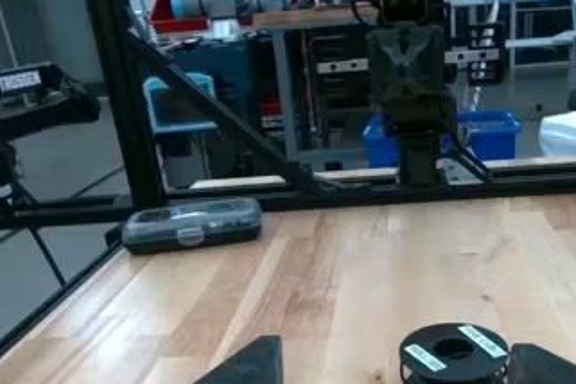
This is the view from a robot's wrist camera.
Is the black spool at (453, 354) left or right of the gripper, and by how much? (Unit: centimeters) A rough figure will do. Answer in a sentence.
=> Relative to the jaws, the side-to-side position of the black spool at (453, 354) is 6 cm to the right.
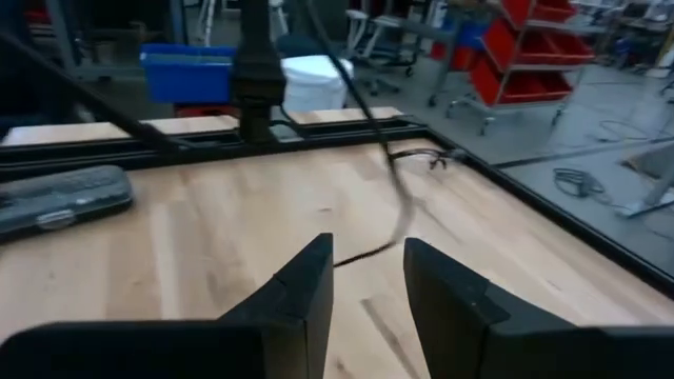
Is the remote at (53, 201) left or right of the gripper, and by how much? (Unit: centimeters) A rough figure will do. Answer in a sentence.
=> Relative to the jaws, the side-to-side position of the remote at (53, 201) is 32 cm to the left.
